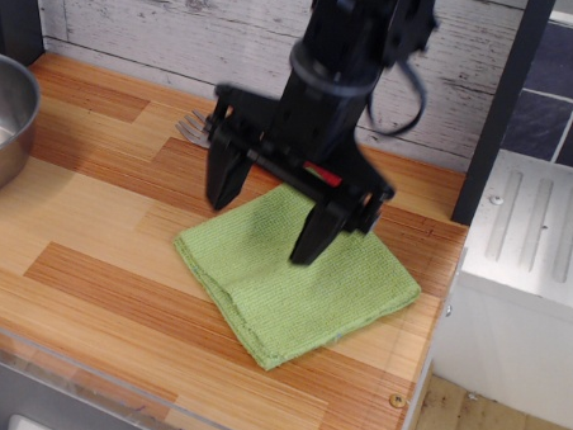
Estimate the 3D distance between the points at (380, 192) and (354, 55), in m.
0.07
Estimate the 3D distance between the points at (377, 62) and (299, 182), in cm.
7.9
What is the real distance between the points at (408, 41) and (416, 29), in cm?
0.6
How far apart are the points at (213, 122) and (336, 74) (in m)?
0.09
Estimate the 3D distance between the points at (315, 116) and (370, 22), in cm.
5.5
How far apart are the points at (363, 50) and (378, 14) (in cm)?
1.6
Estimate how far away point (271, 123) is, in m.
0.38
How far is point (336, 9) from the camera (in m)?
0.32
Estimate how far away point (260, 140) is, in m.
0.40
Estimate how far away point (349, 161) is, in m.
0.37
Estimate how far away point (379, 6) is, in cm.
31.8
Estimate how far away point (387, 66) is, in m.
0.33
